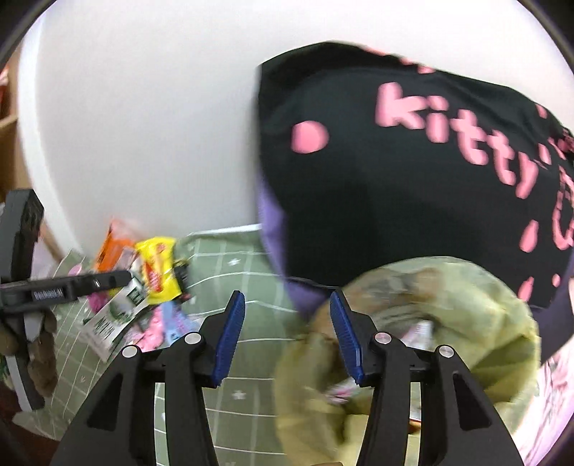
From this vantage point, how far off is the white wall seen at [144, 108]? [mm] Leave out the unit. 253
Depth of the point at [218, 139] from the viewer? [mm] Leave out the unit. 297
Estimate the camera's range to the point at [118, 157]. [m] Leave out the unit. 0.30
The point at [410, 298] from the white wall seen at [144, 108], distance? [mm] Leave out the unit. 427
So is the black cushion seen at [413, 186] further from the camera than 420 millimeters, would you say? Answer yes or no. no
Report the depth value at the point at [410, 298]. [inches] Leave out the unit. 6
